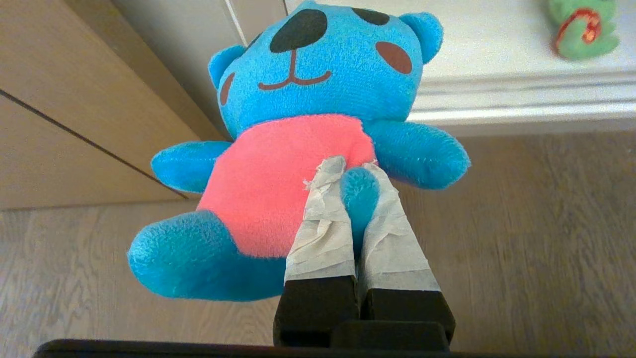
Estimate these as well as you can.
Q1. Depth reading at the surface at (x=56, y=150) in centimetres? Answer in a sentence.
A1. The camera is 46.9 centimeters from the surface at (x=56, y=150).

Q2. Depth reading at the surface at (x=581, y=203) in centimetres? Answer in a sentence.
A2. The camera is 65.3 centimeters from the surface at (x=581, y=203).

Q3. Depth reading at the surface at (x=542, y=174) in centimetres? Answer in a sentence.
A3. The camera is 67.9 centimeters from the surface at (x=542, y=174).

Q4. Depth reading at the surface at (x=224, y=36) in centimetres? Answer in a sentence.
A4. The camera is 42.3 centimeters from the surface at (x=224, y=36).

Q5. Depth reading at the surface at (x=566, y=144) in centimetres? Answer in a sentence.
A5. The camera is 69.4 centimeters from the surface at (x=566, y=144).

